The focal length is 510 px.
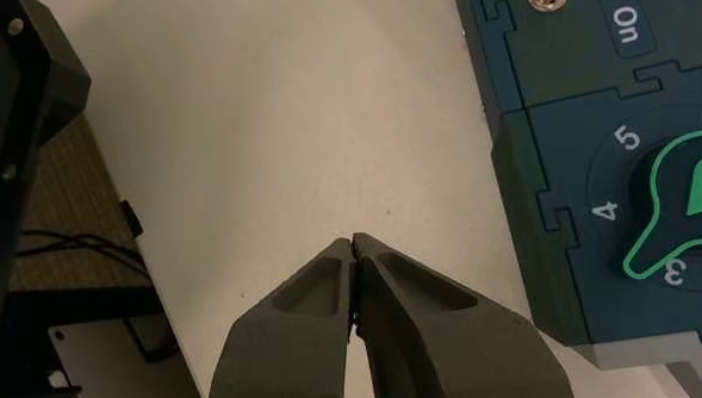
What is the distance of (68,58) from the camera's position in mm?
270

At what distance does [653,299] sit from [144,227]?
307 millimetres

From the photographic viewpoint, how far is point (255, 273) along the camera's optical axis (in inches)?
13.15

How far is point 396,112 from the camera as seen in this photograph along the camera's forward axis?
0.33 m

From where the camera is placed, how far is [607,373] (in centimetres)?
28.1

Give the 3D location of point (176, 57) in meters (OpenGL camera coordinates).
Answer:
(-0.133, 0.108, -0.372)

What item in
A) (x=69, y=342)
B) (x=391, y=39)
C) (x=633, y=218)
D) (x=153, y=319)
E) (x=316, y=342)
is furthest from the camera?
(x=153, y=319)

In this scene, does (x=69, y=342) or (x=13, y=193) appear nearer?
(x=13, y=193)

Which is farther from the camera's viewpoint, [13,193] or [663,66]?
[13,193]

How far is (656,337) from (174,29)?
358mm

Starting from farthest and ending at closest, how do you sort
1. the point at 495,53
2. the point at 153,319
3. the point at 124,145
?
1. the point at 153,319
2. the point at 124,145
3. the point at 495,53

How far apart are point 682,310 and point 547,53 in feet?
0.38

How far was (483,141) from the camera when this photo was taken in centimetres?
31.3

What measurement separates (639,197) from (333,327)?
16.3 centimetres

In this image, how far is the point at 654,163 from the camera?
190 millimetres

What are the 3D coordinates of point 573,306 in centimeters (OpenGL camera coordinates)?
(8.8, -4.2, -20.9)

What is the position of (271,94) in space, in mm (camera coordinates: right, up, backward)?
(-56, 73, -349)

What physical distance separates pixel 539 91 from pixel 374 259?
14.4 centimetres

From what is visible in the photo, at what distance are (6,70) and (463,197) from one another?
258 mm

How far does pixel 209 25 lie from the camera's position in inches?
14.54

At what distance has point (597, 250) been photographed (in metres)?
0.21

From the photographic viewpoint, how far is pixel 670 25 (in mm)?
215

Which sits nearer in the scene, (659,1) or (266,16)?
(659,1)
